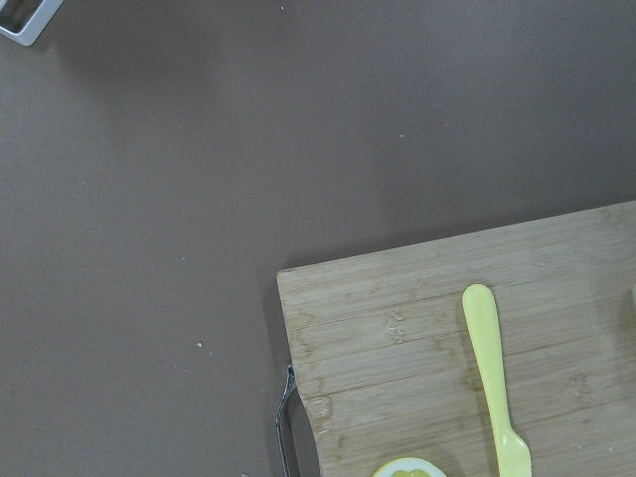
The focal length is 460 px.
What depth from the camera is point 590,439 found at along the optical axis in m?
0.306

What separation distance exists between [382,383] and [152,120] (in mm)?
246

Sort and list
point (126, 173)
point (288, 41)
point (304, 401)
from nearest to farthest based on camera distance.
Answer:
point (304, 401), point (126, 173), point (288, 41)

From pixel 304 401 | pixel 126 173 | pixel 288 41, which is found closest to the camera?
pixel 304 401

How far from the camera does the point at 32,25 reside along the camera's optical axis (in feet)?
1.101

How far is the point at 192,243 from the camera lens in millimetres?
325

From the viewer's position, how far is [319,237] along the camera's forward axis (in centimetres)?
33.1

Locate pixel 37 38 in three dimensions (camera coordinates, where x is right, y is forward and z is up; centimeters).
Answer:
(-20.9, 34.1, 15.1)

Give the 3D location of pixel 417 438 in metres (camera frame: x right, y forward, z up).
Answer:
(0.064, 0.300, -0.128)

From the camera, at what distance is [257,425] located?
0.309 metres

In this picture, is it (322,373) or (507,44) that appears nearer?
(322,373)

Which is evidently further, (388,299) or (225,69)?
(225,69)

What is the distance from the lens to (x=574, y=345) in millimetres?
315

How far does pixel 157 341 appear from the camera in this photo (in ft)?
1.029

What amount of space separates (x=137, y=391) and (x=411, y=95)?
0.288 m

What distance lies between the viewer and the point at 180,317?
0.317 m

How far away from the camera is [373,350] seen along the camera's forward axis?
307mm

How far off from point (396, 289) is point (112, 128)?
232 mm

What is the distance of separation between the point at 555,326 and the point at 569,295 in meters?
0.024

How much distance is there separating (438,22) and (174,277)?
0.920ft

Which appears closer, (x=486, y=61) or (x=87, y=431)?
(x=87, y=431)

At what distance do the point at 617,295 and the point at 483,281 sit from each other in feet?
0.317

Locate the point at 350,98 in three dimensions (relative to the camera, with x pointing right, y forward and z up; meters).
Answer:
(0.024, 0.349, 0.107)
